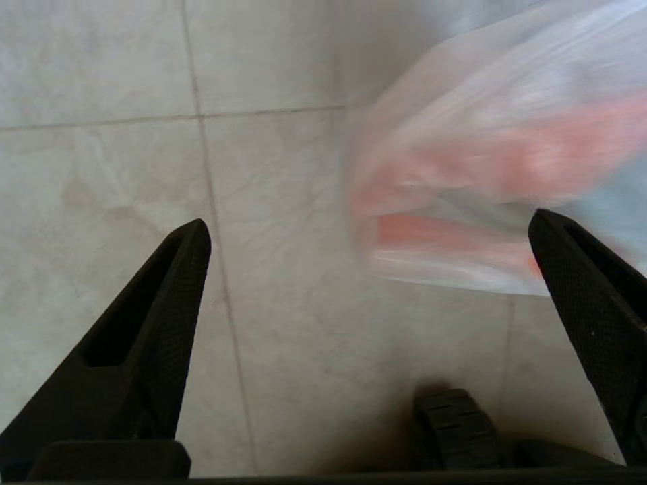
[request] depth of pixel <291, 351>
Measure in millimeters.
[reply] 472 millimeters.
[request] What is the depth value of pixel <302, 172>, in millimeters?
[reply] 400 millimeters.
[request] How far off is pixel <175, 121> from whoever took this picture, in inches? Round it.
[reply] 15 inches.
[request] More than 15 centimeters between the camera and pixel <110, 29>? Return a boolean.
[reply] True
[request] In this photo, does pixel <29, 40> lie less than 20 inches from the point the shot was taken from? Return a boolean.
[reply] True
